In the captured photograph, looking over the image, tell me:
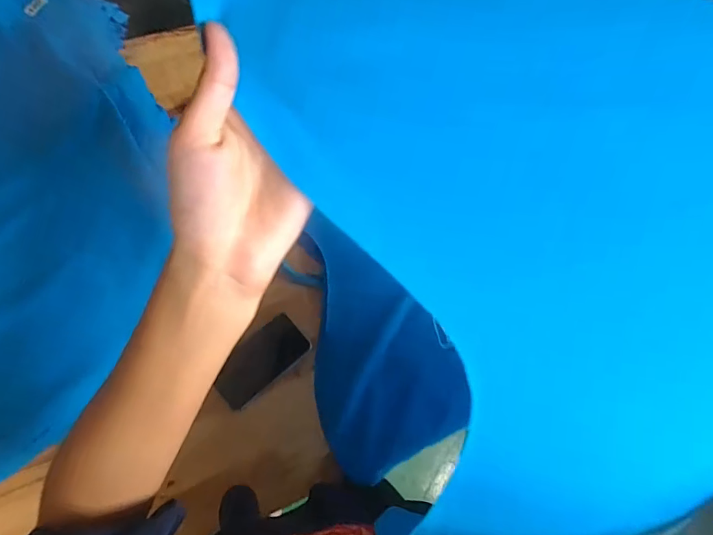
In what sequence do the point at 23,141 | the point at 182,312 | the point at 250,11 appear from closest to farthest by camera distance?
1. the point at 250,11
2. the point at 182,312
3. the point at 23,141

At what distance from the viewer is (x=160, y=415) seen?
0.886 ft

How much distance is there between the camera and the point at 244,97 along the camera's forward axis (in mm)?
219

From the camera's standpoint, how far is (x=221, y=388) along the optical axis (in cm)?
61.0

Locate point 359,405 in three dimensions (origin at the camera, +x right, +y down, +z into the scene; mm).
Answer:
(3, 194, 624)

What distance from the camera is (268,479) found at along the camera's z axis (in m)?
0.591

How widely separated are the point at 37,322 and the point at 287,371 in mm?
312

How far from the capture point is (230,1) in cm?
20.7

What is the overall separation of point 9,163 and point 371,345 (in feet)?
1.573

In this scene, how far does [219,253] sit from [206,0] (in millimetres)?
117

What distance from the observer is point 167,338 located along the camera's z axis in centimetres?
25.0

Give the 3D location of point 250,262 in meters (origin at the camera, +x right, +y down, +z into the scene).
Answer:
(-0.056, -0.003, 0.232)

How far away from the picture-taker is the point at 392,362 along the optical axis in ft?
2.070

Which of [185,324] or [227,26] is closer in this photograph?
[227,26]

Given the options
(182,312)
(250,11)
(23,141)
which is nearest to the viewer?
(250,11)

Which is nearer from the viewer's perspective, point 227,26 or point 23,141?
point 227,26

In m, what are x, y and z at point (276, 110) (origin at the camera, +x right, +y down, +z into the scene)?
(-0.040, -0.077, 0.220)

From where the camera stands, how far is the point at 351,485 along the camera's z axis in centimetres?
60.3

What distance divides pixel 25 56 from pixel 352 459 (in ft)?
2.084

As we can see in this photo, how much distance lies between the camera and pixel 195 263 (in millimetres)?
228

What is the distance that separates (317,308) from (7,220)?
383mm

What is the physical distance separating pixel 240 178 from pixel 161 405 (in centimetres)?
14.9

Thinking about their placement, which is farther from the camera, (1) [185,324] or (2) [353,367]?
(2) [353,367]
